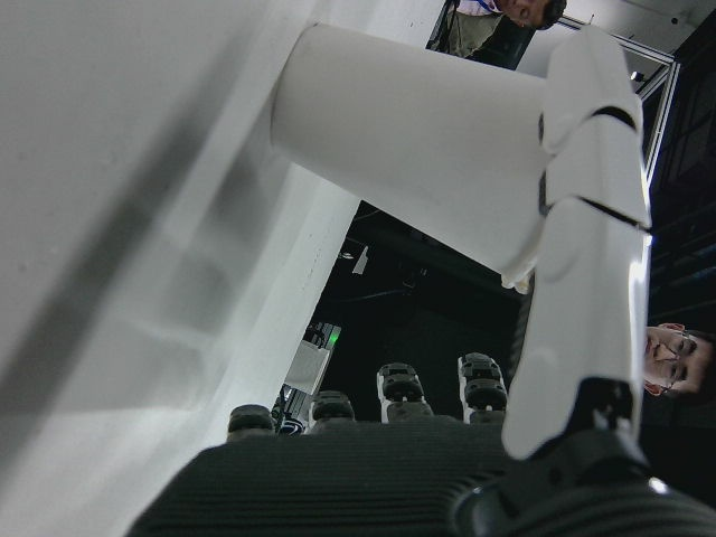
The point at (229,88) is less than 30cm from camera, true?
Yes
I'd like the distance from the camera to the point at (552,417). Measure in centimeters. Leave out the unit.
7.6
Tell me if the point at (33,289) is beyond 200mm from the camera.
No
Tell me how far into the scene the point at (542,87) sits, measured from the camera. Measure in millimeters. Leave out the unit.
167
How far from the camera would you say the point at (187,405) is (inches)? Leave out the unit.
8.9
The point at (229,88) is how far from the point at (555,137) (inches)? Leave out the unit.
3.5
